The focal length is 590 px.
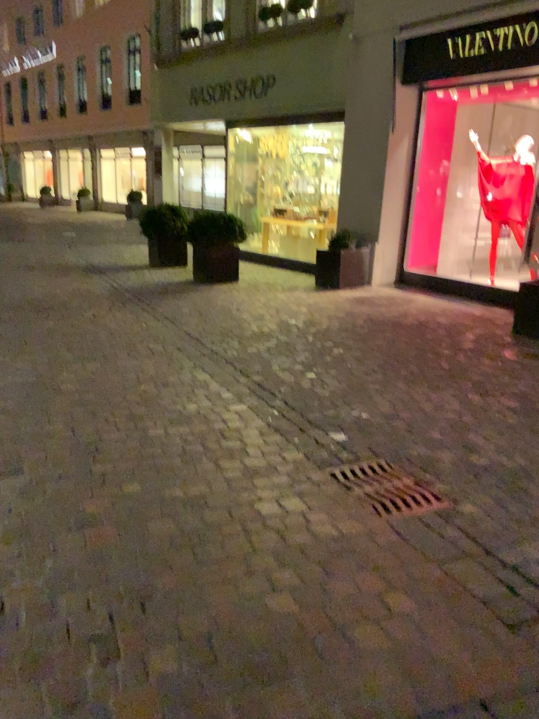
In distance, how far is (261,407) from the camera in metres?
3.66

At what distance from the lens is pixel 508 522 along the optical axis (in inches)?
98.7

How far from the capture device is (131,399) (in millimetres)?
3615

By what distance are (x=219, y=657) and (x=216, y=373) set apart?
8.73ft

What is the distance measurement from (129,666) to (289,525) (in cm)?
91

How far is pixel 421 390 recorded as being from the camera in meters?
4.06

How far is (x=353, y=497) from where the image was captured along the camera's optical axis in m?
2.66

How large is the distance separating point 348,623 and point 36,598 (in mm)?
975

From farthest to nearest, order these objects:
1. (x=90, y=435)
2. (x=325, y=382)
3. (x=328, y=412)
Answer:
(x=325, y=382), (x=328, y=412), (x=90, y=435)

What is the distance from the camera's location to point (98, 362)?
427cm

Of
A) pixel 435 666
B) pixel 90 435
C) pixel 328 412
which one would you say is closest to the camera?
pixel 435 666

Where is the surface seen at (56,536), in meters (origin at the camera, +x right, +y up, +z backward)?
(-0.78, -0.68, -2.18)

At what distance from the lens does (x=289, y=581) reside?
2.03 meters

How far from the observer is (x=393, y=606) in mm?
1933

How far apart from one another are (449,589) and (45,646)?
4.27ft

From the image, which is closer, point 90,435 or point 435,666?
point 435,666

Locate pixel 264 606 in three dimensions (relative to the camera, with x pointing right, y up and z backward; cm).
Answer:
(-1, -81, -189)

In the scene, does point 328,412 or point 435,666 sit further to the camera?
point 328,412

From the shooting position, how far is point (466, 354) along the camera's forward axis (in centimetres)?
492

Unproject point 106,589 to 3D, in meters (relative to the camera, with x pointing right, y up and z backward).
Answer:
(-0.52, -0.77, -1.91)

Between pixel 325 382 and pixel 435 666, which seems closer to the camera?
pixel 435 666

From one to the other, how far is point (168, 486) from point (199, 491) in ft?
0.47

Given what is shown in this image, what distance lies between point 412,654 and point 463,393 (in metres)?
2.54
